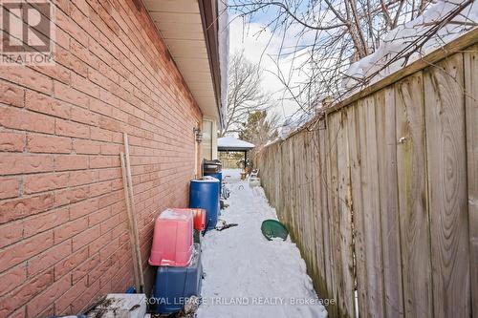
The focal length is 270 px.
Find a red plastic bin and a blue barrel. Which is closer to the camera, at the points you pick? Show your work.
Red plastic bin: at (172, 239), depth ≈ 225.1 cm
Blue barrel: at (206, 198), depth ≈ 410.5 cm
Depths: 225.1 < 410.5
Closer to the camera: red plastic bin
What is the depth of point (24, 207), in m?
1.17
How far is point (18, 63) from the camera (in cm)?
116.5
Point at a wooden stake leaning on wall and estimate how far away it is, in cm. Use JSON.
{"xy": [133, 213], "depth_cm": 195.8}
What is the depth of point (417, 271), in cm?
127.0
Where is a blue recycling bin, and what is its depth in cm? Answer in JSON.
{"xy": [177, 285], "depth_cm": 216.5}
